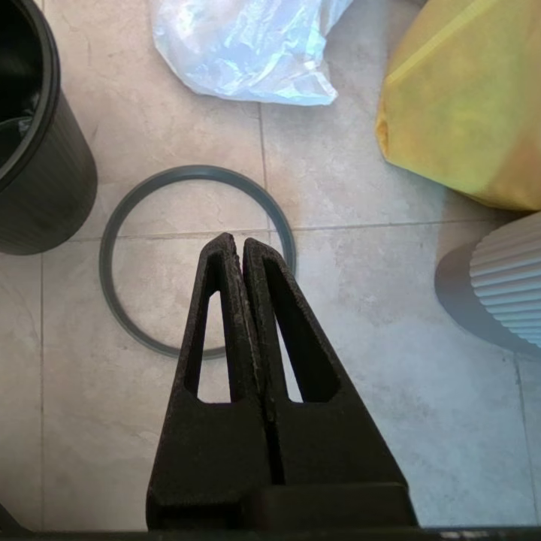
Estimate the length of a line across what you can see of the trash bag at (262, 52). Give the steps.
Physical span ≈ 20.7 cm
Opposite edges: (160, 52), (322, 52)
Span in pixels = 322 − 160 = 162 px
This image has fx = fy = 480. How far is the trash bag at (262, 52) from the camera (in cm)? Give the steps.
Distance = focal length × physical span ÷ span in pixels = 480 × 20.7 ÷ 162 = 61.3 cm
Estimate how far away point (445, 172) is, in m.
0.560
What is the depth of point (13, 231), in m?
0.502
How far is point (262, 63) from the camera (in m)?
0.579
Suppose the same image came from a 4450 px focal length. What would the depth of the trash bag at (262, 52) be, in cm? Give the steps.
Distance = focal length × physical span ÷ span in pixels = 4450 × 20.7 ÷ 162 = 568.6 cm
